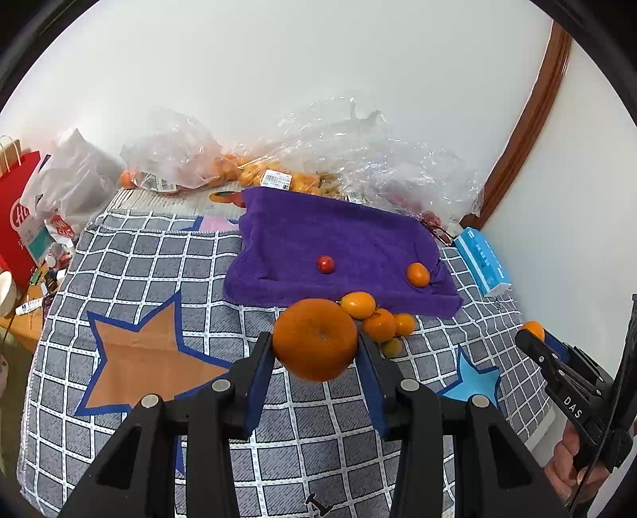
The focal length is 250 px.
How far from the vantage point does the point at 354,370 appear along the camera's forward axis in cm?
26.2

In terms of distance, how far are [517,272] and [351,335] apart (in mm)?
729

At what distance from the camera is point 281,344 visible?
0.102 meters

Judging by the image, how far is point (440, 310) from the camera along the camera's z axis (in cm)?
35.2

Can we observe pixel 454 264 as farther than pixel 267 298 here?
Yes

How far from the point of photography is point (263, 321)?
0.892 feet

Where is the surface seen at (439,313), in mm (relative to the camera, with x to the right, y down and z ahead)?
(202, 59, 354)

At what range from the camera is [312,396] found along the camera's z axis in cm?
23.0

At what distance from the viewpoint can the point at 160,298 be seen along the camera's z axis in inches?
9.75

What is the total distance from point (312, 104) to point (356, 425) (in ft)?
1.567

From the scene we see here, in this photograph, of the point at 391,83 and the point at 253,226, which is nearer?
the point at 253,226

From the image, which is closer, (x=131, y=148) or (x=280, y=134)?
(x=131, y=148)

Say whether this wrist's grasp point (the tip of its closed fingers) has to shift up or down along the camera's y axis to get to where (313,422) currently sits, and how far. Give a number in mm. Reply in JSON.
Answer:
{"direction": "down", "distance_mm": 107}

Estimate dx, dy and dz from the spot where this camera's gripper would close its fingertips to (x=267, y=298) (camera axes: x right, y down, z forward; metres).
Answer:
(-0.052, -0.010, 0.145)

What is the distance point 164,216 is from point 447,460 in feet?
1.729

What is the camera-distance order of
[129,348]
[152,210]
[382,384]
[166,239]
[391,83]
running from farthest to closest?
[391,83] > [152,210] > [166,239] > [129,348] > [382,384]

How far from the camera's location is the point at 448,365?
304mm

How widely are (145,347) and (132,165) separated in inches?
9.23

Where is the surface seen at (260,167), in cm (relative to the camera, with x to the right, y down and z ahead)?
(-10.3, -21.0, 43.2)

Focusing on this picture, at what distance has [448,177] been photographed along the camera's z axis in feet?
1.277

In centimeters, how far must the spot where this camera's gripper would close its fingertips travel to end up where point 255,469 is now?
15.0

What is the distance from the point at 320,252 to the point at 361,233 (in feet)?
0.365

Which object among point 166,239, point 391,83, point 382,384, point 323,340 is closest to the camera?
point 382,384

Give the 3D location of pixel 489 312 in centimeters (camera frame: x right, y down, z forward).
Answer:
(35.1, 7.2, 39.5)

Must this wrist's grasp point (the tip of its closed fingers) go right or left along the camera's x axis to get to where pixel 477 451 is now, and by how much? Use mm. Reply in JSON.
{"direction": "right", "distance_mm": 45}

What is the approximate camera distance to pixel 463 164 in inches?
13.92

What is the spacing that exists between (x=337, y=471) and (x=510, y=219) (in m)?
0.785
